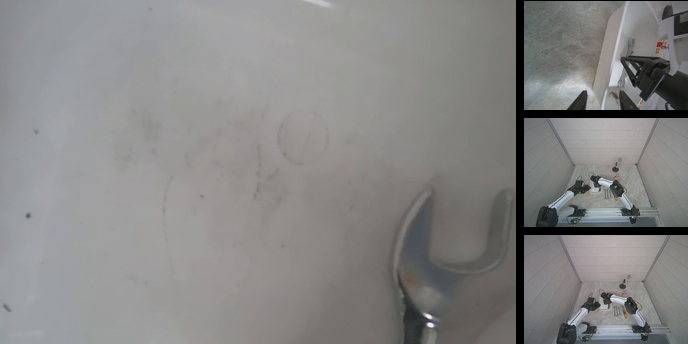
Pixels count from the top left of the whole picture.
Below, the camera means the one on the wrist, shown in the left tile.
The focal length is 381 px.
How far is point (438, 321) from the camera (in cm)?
9.8
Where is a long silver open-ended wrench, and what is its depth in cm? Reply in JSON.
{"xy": [452, 299], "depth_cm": 9.8}
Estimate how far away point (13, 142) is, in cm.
8.4
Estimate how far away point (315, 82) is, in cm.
8.6
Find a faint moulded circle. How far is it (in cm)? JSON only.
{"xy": [303, 137], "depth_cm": 8.9}
